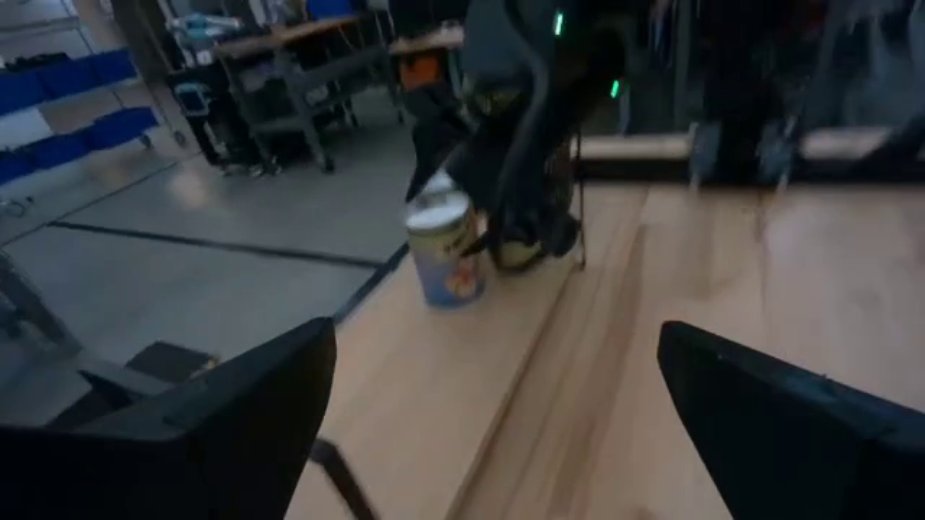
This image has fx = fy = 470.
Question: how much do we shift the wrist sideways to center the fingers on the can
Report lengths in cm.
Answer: left by 3.3

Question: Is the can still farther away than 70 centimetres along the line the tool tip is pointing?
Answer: Nope

